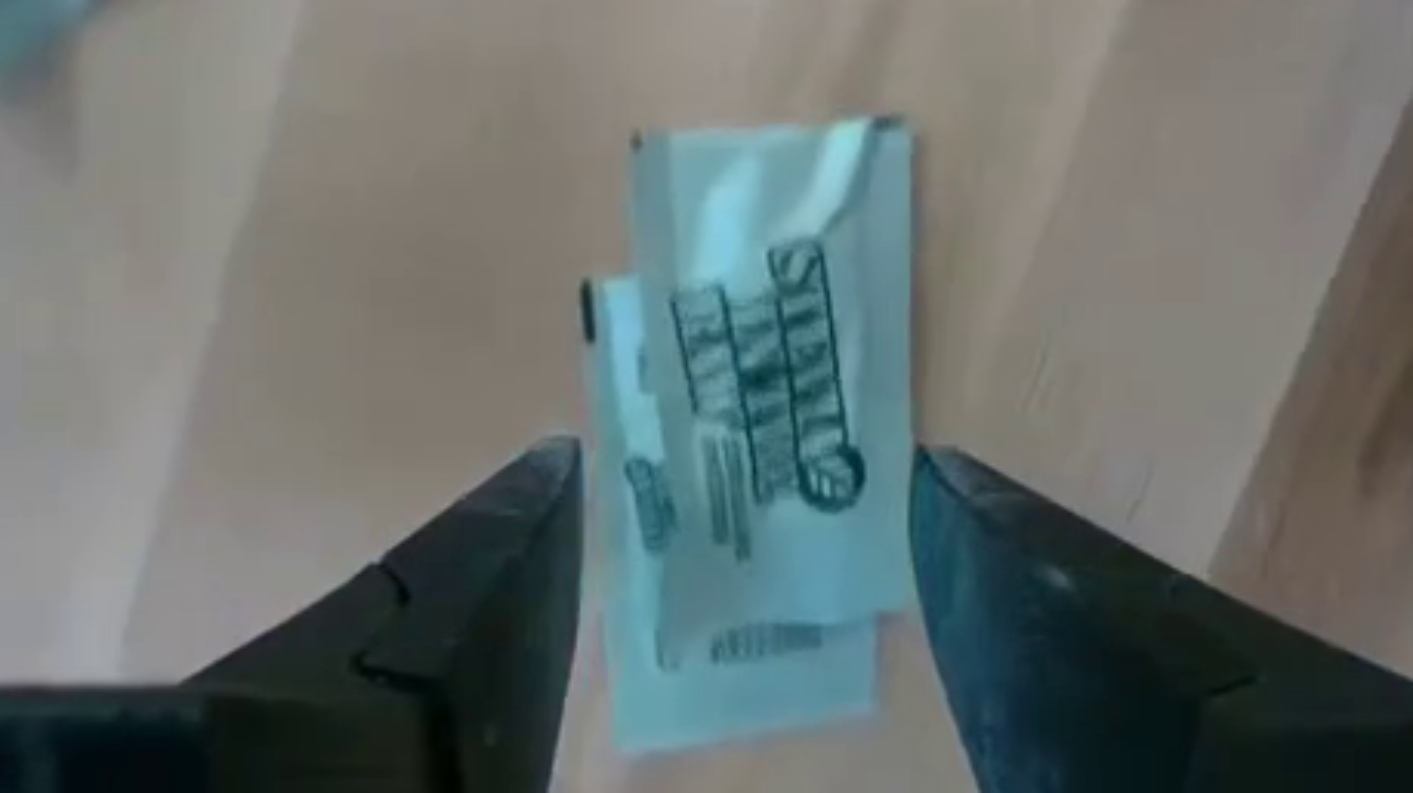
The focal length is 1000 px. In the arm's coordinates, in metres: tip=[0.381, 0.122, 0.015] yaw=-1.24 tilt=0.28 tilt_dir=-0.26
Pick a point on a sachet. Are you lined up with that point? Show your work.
Sachet: pixel (754, 427)
Spot straight below the gripper: (734, 465)
Offset right in the image ≈ 0.003 m
Offset up in the image ≈ 0.004 m
Image right, in the arm's axes = (cos(yaw), sin(yaw)) = (cos(-1.24), sin(-1.24)) = (0.325, -0.946)
Image up, in the arm's axes = (-sin(yaw), cos(yaw)) = (0.946, 0.325)
Move = offset right · image right + offset up · image up = 0.003 · (0.325, -0.946) + 0.004 · (0.946, 0.325) = (0.005, -0.002) m
Target = tip + move = (0.381, 0.122) + (0.005, -0.002) = (0.386, 0.120) m
Length of the move = √(0.005² + (-0.002)²) = 0.005 m
Lined up (within 0.02 m)? 0.005 < 0.02, so yes
